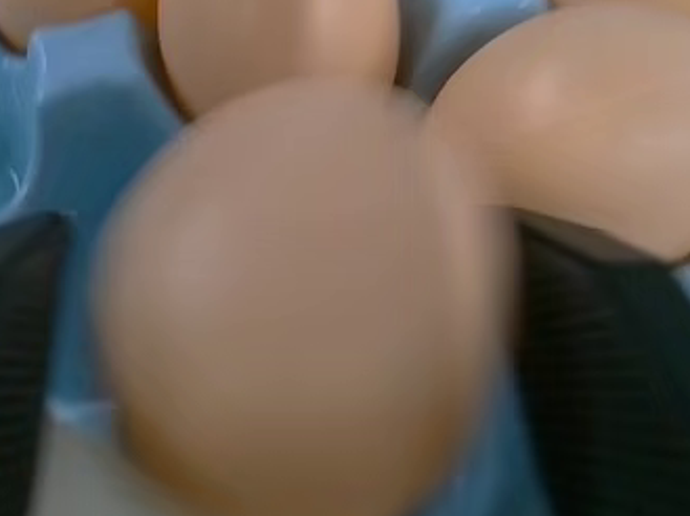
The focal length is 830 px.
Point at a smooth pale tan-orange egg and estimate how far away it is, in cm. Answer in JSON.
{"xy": [303, 280], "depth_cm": 7.5}
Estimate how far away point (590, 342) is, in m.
0.075
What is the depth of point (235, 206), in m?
0.080
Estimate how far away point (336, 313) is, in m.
0.074
